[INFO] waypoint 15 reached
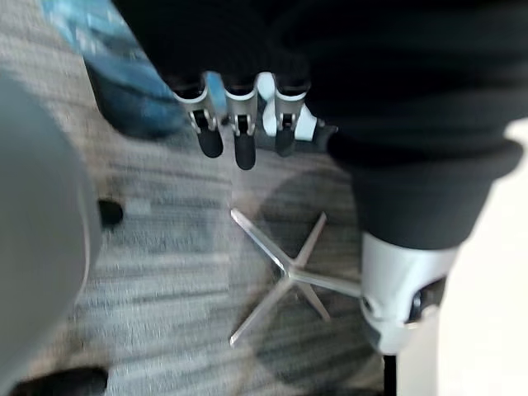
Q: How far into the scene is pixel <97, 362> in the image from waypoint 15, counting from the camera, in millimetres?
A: The depth is 478 mm.
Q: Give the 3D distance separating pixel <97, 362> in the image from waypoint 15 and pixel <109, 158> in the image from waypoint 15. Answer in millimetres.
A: approx 398 mm
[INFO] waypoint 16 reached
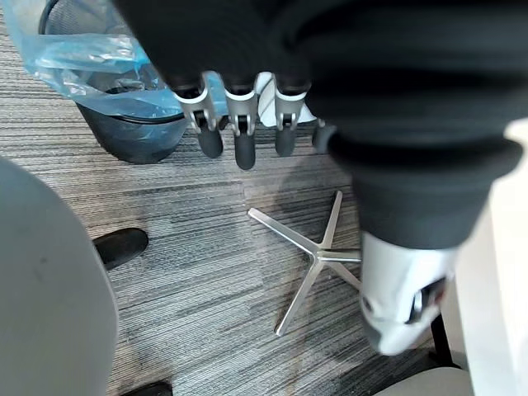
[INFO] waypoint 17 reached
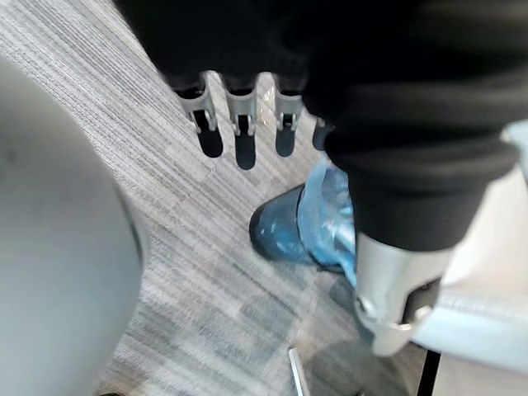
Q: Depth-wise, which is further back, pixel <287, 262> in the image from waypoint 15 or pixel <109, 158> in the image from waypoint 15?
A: It would be pixel <287, 262> in the image from waypoint 15.
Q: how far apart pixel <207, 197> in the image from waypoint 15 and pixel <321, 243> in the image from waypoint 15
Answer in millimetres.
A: Somewhere around 401 mm.
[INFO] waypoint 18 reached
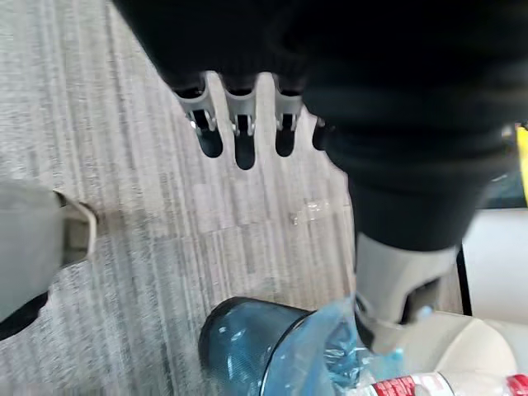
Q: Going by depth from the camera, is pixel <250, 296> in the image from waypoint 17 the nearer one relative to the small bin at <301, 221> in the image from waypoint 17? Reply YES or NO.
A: NO
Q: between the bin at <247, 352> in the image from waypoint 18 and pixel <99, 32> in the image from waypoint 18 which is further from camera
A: That's pixel <99, 32> in the image from waypoint 18.
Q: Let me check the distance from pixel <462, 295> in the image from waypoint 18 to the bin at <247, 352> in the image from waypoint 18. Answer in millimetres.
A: Looks like 1650 mm.
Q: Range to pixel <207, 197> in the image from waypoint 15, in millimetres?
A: Looks like 626 mm.
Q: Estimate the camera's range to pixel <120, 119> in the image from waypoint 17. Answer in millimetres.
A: I'd estimate 546 mm.
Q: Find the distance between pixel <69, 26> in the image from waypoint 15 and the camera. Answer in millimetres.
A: That's 237 mm.
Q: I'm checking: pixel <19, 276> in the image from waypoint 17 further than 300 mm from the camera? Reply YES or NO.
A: NO
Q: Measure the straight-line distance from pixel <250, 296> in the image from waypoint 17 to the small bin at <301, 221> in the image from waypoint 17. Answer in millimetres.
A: About 291 mm.
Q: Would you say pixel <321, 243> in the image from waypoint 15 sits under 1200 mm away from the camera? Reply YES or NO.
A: YES
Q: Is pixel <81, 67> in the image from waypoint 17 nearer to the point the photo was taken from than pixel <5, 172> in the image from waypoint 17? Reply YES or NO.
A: NO
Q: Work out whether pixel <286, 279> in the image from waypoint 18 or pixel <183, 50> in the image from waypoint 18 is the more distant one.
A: Pixel <286, 279> in the image from waypoint 18, I'd say.
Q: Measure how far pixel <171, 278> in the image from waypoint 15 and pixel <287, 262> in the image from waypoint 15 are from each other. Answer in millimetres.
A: Around 283 mm.
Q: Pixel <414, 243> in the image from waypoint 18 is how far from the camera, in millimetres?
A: I'd estimate 63 mm.
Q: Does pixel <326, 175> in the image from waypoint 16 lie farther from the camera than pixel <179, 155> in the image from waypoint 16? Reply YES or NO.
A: YES
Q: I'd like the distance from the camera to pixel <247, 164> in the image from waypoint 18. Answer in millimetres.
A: Its depth is about 171 mm.
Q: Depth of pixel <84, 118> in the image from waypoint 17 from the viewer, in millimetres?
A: Depth: 509 mm.
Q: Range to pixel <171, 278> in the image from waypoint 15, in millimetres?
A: It's roughly 562 mm from the lens.
